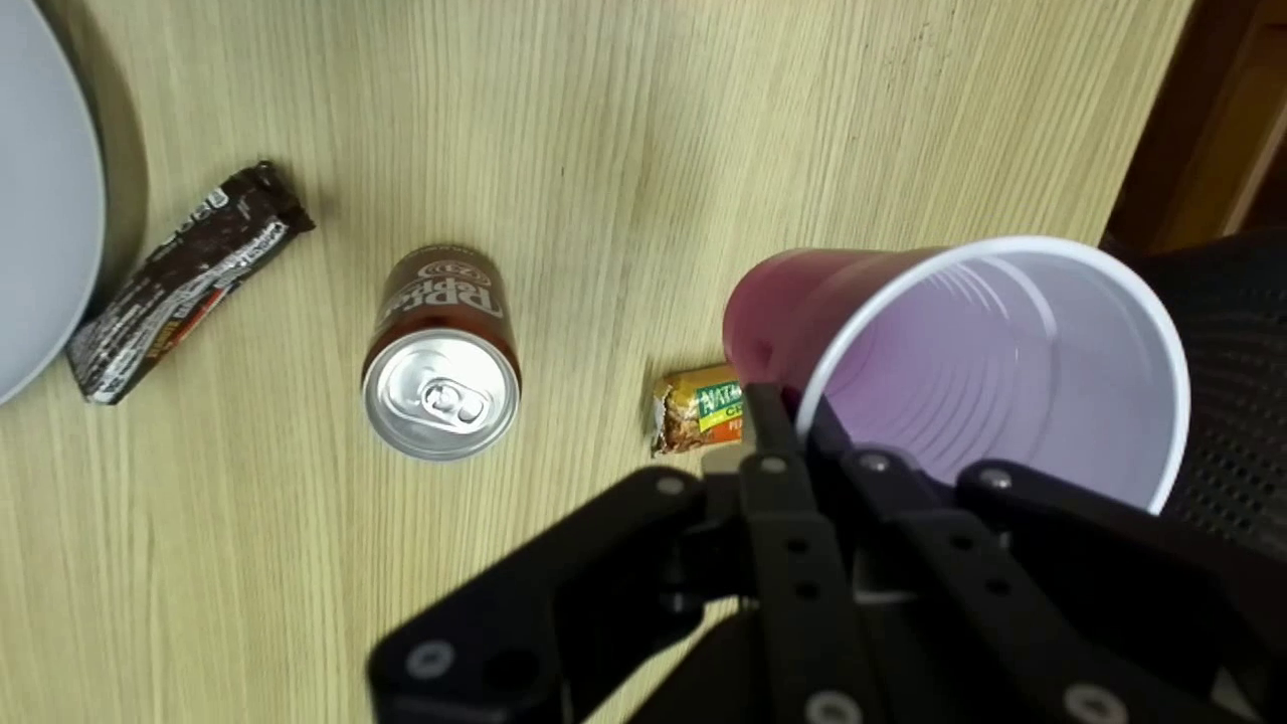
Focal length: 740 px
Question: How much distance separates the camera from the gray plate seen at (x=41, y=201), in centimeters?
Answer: 30

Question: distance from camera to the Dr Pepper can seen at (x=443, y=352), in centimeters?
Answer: 26

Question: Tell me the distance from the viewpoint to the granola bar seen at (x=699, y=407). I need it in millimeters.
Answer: 395

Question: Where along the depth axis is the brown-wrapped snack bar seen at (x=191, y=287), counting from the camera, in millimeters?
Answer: 320

